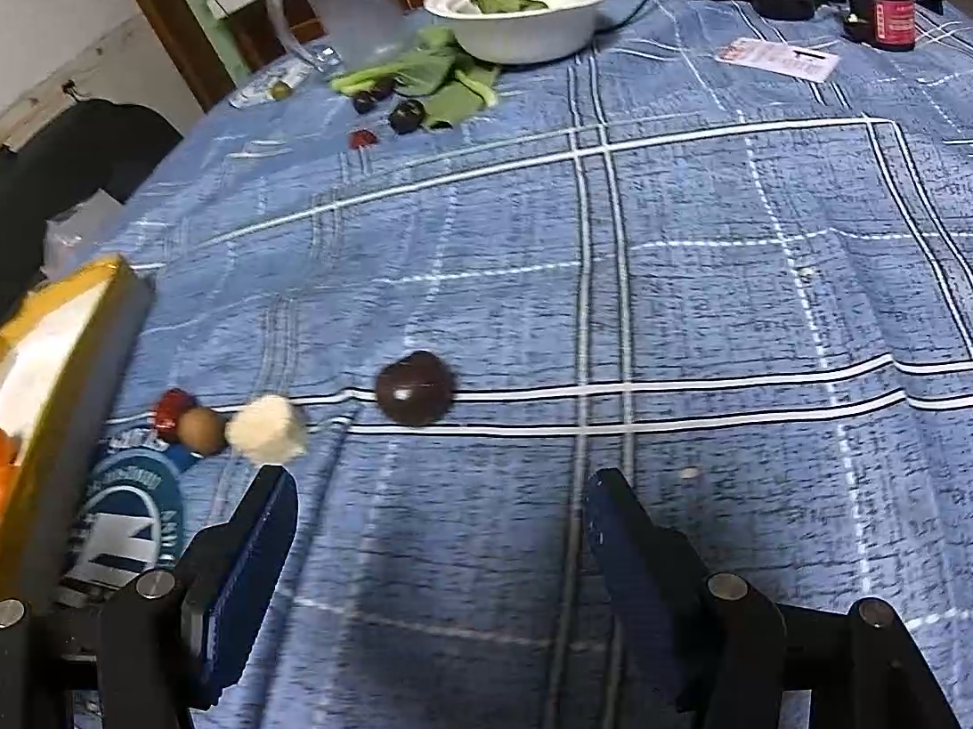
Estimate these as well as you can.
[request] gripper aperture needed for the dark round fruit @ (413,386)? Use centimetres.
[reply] 2.9 cm
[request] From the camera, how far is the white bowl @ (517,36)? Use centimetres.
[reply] 35.0 cm
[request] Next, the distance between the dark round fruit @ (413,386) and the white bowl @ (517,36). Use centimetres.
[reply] 28.8 cm
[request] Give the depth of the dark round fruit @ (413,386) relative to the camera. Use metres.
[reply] 0.192 m
